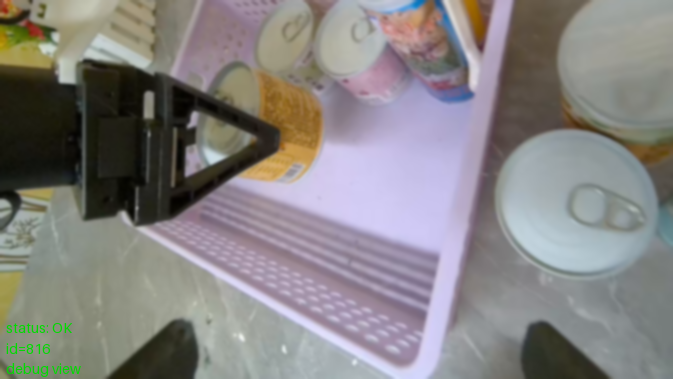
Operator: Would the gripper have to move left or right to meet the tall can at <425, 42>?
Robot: right
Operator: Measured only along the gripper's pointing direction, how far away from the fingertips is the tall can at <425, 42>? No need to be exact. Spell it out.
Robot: sixteen centimetres
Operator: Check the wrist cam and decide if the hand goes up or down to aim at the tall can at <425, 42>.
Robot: up
